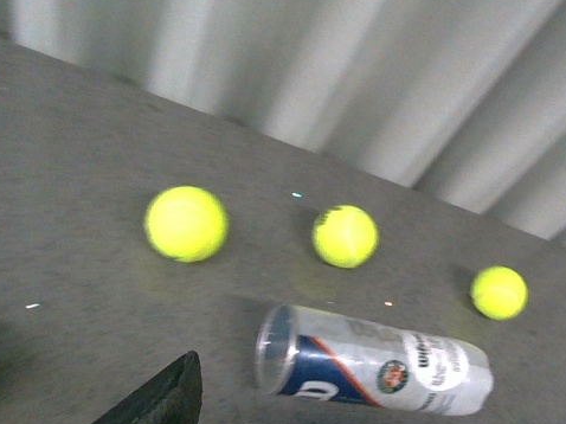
Determine the left-right offset of the can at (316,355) from the fingertips. Give it in cm.
Left 3.0 cm.
The ball at (185,219): nearer than 70 cm to the end effector's fingertips?
Yes.
Along the approach axis, how far is the can ahead of the jaws, in cm?
Approx. 19.6 cm.
